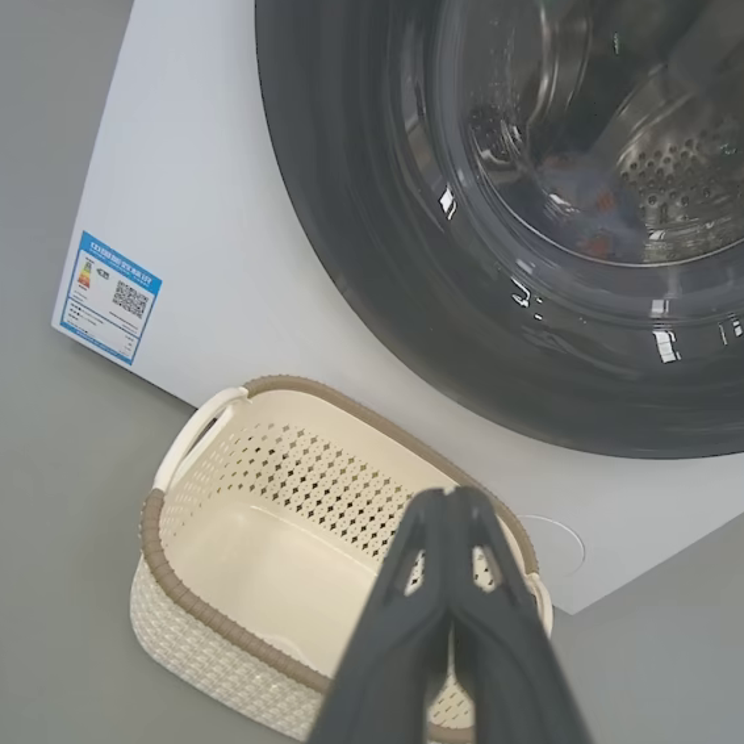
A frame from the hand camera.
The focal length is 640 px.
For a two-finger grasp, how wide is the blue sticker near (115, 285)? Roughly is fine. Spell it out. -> Seventy-three millimetres.
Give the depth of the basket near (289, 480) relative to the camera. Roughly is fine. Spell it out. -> Five hundred eighty millimetres.
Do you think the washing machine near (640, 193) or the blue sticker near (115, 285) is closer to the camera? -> The washing machine.
